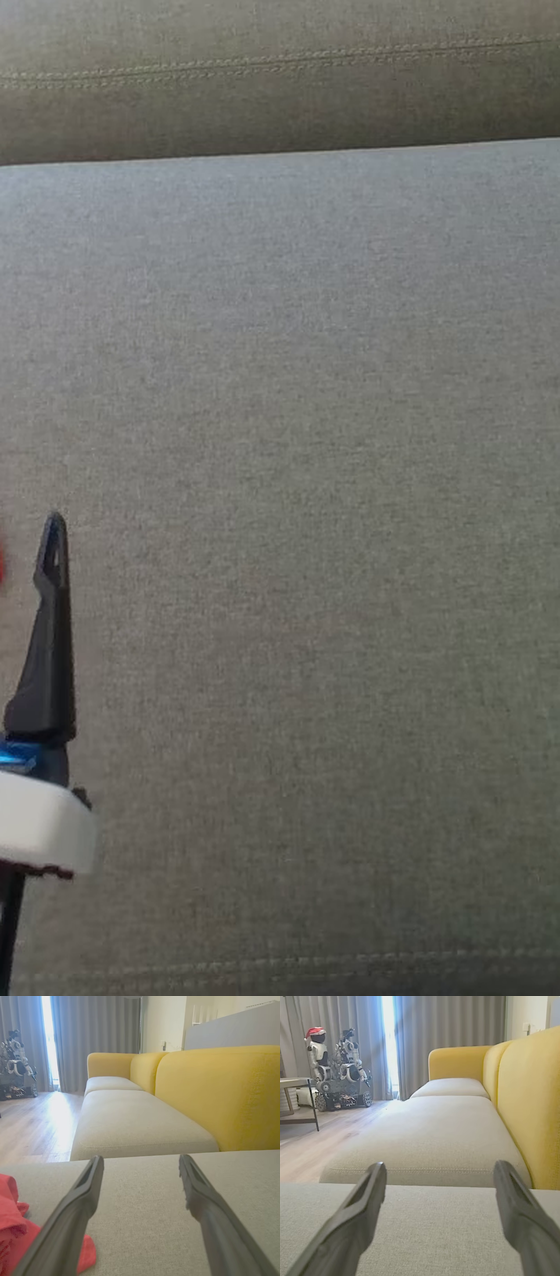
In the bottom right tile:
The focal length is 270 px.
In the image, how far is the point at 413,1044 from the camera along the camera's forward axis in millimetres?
3765

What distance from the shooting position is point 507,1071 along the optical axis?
1239 millimetres

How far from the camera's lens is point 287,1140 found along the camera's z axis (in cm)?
222.3

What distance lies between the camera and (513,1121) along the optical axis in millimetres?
967

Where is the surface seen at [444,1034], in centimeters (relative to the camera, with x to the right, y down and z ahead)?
(32.9, -137.2, 366.0)

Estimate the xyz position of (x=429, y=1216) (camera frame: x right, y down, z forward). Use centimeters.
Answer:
(1.3, 11.5, 37.7)

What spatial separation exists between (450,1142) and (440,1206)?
36.9cm

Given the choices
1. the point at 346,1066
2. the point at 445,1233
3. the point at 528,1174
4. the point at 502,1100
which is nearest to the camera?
the point at 445,1233

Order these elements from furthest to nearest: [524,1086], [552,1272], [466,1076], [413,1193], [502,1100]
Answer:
1. [466,1076]
2. [502,1100]
3. [524,1086]
4. [413,1193]
5. [552,1272]

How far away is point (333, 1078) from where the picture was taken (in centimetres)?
361.9

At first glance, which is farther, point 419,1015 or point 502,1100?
point 419,1015

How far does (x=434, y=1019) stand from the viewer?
3632mm

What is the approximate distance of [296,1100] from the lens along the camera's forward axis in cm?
358.2

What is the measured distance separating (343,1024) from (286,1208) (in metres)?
3.916

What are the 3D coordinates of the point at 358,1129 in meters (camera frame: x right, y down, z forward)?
(-0.545, -0.054, 2.422)

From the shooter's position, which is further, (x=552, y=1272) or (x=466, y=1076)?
(x=466, y=1076)

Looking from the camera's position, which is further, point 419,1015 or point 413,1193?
point 419,1015

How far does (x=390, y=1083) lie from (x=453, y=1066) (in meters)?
1.311

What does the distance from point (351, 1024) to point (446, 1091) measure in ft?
8.539

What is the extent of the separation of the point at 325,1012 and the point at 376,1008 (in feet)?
2.442

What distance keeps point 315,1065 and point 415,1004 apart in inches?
61.64

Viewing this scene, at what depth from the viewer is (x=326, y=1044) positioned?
387.3cm

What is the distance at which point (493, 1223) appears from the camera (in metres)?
0.350
